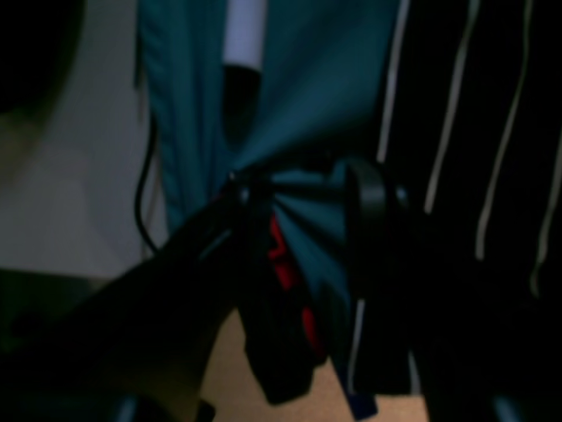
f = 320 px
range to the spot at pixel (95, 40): 16.8 centimeters
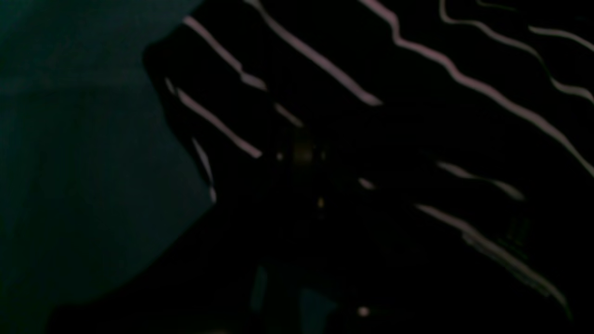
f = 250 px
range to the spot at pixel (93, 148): 11.5 centimeters
